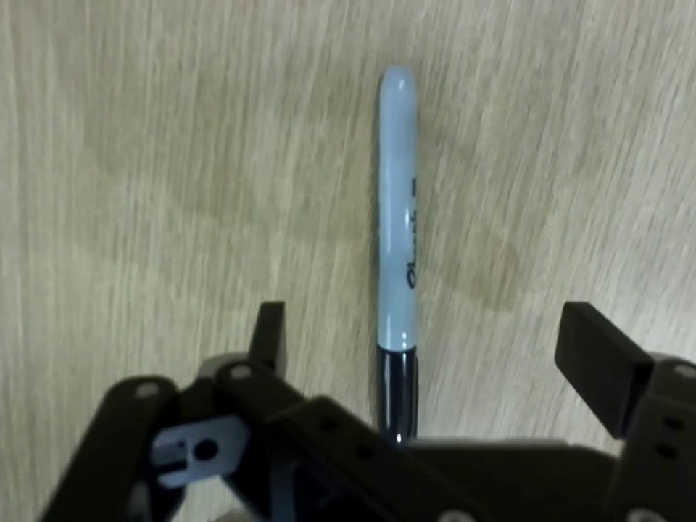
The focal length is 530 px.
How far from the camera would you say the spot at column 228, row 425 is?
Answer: 4.3 inches.
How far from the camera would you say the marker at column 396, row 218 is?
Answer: 6.2 inches.
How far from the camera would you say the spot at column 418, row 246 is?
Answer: 6.7 inches.
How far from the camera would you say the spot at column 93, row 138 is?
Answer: 6.1 inches.
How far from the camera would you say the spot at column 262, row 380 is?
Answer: 4.5 inches.
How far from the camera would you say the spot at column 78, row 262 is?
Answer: 6.5 inches.
